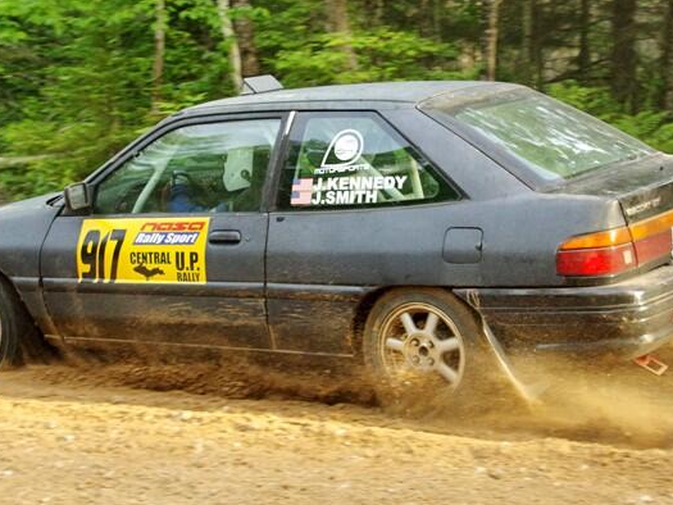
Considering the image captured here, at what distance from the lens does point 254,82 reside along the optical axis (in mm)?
6465

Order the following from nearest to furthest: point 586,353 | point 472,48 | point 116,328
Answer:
point 586,353 → point 116,328 → point 472,48

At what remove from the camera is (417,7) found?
12843mm

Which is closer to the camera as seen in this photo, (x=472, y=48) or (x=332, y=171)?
(x=332, y=171)

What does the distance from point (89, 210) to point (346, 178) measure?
164 centimetres

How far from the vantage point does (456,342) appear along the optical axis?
4987mm

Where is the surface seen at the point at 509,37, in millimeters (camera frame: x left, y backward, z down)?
(-2011, -12850, -2494)

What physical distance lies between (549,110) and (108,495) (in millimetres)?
2932

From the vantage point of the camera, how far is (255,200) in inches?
219

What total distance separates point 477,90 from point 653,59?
7.28 metres

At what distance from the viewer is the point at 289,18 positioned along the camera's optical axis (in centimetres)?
1162

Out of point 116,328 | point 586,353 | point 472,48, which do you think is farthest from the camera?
point 472,48

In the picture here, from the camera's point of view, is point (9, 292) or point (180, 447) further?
point (9, 292)

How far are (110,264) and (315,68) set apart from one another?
16.6 ft

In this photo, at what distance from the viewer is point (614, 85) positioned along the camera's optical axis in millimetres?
12388

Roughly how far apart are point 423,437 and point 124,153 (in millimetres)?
2427

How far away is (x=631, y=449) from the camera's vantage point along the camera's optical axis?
4645mm

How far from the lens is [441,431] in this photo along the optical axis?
16.4 ft

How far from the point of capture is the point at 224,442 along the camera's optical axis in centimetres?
490

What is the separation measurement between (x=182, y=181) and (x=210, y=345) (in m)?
0.88

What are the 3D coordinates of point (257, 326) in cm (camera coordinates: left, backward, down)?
(39, -553, 36)

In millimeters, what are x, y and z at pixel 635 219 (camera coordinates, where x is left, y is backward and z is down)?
(-1274, -4741, -140)
